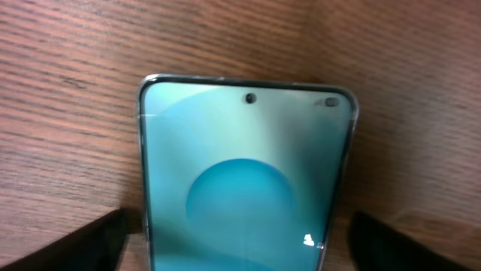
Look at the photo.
Which way is the phone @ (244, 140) from the fingertips, left or right, and how far? Give it in millimetres. Format: JSON Count right as positive. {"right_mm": 2}
How far vertically does the phone sit from the gripper's forward line, in the gripper's own frame? Give it in millimetres. Format: JSON Count down as positive. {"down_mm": -34}
